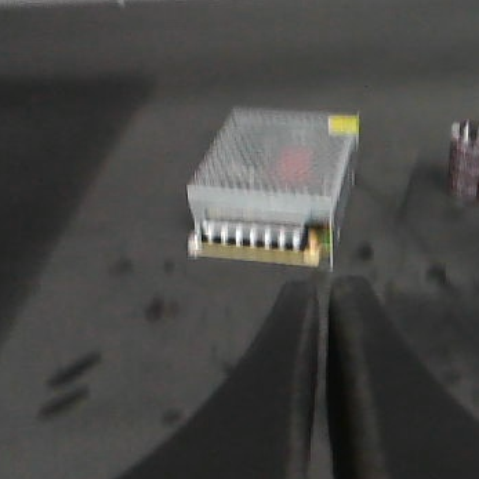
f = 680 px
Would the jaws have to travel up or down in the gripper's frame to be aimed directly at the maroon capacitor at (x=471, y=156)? down
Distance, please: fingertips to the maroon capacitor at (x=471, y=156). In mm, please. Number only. 356
